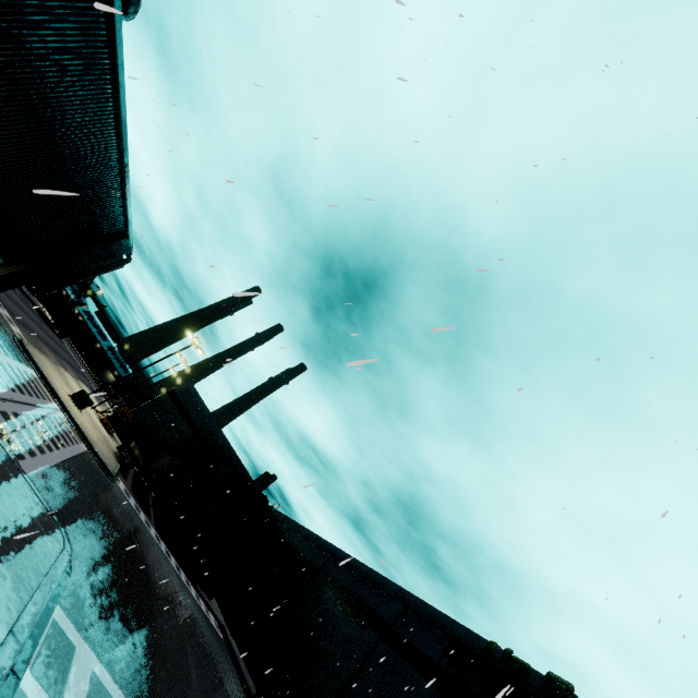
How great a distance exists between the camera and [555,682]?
52.5 ft

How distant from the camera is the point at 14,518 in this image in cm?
750

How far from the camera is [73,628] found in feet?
25.1

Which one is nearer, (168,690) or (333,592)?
(168,690)

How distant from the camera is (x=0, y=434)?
1048cm

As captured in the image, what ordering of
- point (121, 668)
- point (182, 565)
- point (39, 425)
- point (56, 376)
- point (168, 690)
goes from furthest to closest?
point (182, 565) > point (56, 376) > point (39, 425) > point (168, 690) > point (121, 668)

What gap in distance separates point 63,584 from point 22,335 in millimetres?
25287

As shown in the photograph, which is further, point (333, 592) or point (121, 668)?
point (333, 592)

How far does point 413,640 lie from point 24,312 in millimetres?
45565

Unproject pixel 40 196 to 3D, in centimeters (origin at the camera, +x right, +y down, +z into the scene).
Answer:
(-566, -279, 641)

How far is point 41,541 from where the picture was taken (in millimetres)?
8023

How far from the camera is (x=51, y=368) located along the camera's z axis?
27.0 m

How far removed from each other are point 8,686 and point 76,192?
8.05 metres

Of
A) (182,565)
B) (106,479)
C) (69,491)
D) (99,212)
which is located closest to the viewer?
(99,212)

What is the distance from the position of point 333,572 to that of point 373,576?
5.07 metres

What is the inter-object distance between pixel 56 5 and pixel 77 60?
707 millimetres

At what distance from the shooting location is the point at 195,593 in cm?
2734

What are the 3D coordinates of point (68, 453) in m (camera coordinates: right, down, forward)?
(-13.53, 5.02, 16.81)

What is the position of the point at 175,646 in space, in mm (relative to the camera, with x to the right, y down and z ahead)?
(-6892, 11776, 13828)

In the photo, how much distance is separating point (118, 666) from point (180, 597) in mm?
15002

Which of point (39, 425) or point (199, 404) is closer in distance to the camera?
point (39, 425)

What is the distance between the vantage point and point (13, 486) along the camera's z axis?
27.5ft

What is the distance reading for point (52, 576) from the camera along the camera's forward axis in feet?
24.4
